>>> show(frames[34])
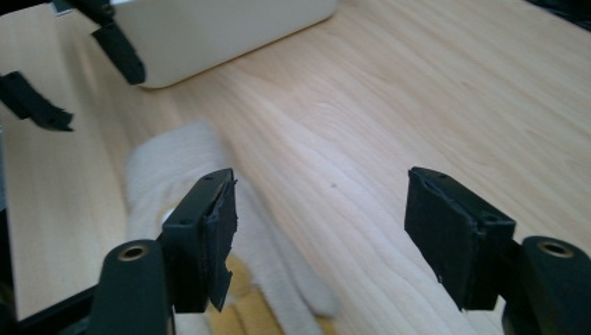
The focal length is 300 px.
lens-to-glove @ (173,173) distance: 22.1 cm.
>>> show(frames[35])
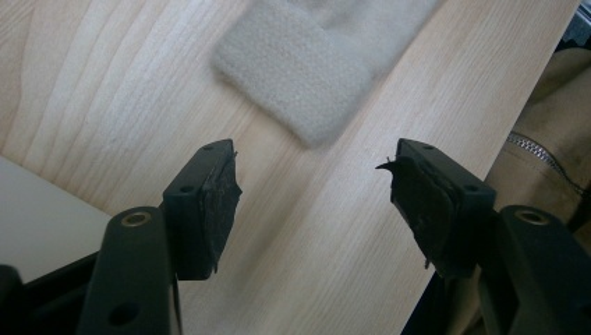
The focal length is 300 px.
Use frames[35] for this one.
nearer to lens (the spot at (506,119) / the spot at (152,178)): The spot at (152,178).
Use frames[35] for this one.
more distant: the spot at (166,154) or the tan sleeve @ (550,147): The tan sleeve @ (550,147).
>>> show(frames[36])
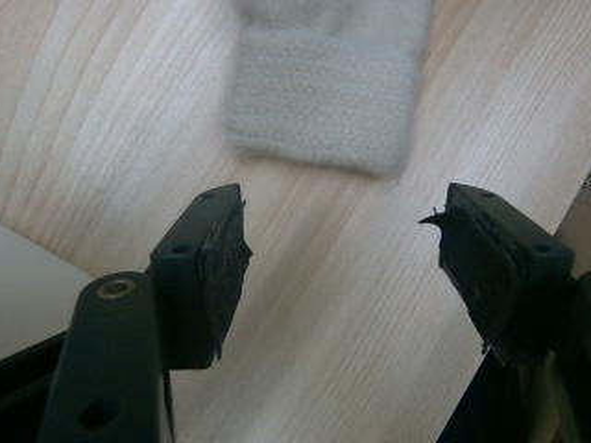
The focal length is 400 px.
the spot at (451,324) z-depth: 17.3 cm.
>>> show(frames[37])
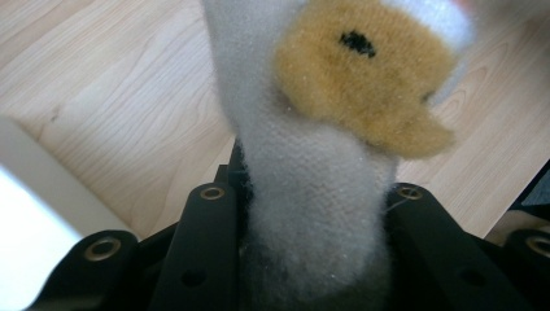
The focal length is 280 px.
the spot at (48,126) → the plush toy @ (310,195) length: 25.2 cm.
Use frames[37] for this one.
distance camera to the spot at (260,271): 7.2 cm.
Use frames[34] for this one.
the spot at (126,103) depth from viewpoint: 30.6 cm.
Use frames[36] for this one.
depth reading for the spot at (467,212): 9.6 cm.
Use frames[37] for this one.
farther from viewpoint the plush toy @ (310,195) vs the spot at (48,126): The spot at (48,126).
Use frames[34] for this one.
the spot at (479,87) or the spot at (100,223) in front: The spot at (100,223).
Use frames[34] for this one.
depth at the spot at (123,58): 20.8 cm.
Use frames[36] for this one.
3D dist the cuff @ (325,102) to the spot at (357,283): 7.8 cm.
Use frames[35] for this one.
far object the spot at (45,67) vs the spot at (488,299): The spot at (45,67).
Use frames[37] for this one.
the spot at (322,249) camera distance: 6.6 cm.
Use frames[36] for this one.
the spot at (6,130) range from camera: 17.8 cm.
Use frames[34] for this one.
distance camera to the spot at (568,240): 21.9 cm.
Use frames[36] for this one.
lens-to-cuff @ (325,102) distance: 16.1 cm.
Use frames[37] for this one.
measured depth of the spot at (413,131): 6.8 cm.
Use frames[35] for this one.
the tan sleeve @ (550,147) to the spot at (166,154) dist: 24.3 cm.
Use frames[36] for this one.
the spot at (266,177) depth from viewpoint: 17.7 cm.
